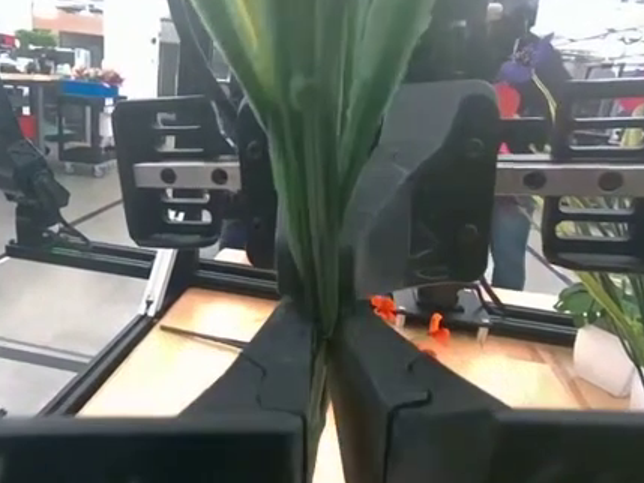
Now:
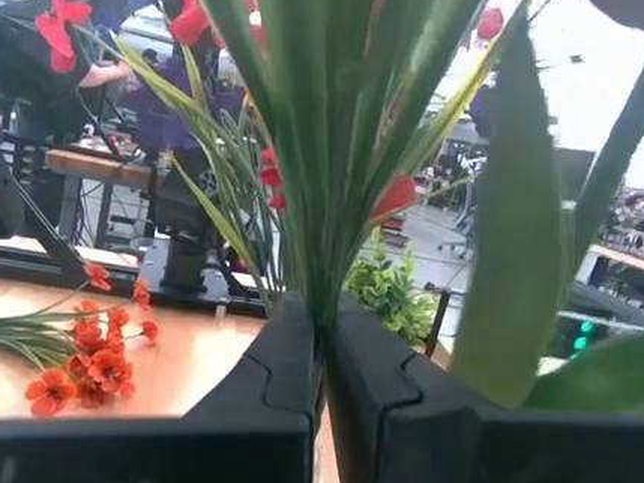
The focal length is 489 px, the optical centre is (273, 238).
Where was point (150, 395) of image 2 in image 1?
hidden
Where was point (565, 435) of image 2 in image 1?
on the gripper
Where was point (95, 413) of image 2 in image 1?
hidden
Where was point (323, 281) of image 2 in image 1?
moved
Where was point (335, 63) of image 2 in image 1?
moved
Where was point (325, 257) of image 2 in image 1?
moved
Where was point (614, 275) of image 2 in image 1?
out of view
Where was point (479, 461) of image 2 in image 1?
on the gripper
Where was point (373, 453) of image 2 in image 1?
on the gripper
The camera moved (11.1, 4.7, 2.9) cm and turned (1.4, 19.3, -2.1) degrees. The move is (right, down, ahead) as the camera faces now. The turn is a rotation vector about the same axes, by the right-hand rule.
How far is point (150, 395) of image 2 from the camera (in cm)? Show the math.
In image 1: hidden, so can't triangulate
Depth by eye: about 44.2 cm
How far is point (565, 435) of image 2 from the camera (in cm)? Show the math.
In image 1: it moves with the camera, so can't triangulate
Depth by eye: about 3.5 cm
